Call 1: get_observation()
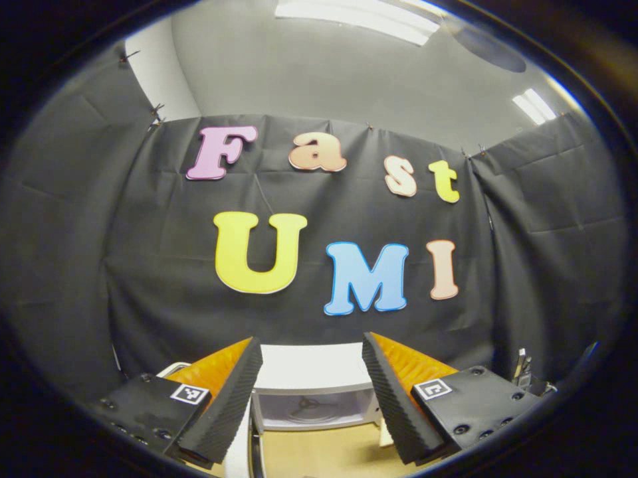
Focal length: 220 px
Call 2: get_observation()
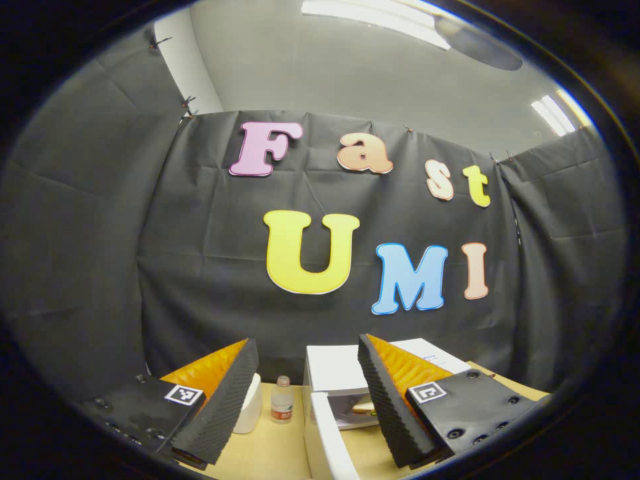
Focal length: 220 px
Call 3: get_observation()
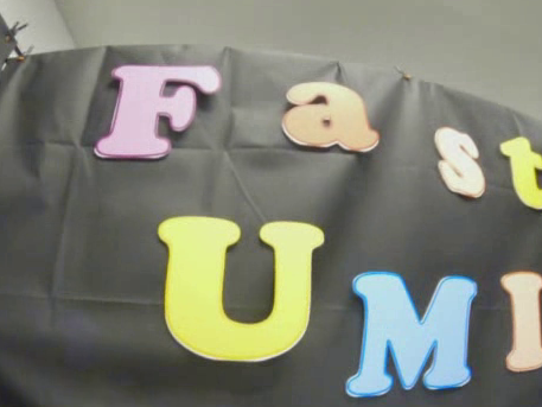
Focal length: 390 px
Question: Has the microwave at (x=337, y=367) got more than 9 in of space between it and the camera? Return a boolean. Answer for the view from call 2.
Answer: True

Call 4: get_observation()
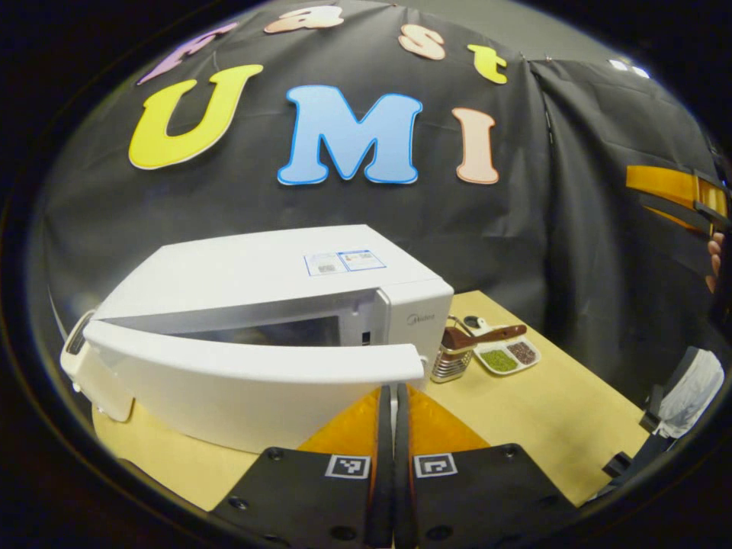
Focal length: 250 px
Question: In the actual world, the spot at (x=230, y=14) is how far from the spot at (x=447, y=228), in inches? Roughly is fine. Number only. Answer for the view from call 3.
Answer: 82

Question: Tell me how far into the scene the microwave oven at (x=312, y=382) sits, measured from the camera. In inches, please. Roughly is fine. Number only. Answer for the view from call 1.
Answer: 15

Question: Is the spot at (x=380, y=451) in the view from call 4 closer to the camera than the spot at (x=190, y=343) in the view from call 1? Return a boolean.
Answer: True

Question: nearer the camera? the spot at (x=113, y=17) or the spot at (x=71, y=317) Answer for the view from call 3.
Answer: spot at (x=71, y=317)

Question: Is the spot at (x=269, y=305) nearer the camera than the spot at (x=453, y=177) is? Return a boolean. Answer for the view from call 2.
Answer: True

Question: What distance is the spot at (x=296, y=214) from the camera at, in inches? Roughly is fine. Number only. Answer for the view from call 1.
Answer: 32

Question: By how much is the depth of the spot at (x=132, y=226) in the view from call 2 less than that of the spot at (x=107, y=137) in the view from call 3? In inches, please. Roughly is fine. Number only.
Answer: 11

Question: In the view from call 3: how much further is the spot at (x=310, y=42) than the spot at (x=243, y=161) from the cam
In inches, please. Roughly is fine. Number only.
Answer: 58

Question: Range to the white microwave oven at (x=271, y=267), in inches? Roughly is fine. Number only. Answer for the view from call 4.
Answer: 11

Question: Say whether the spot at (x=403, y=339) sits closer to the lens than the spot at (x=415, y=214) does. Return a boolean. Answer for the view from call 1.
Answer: True

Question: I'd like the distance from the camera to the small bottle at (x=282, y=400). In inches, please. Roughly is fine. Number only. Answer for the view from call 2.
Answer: 15

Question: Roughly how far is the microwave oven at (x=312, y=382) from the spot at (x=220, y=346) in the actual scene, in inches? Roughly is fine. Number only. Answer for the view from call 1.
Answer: 18

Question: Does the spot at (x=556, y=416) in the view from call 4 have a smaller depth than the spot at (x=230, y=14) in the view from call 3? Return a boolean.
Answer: True

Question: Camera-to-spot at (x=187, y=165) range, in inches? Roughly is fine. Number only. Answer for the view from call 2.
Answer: 30

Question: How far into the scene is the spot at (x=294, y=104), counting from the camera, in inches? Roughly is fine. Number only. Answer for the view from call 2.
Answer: 80

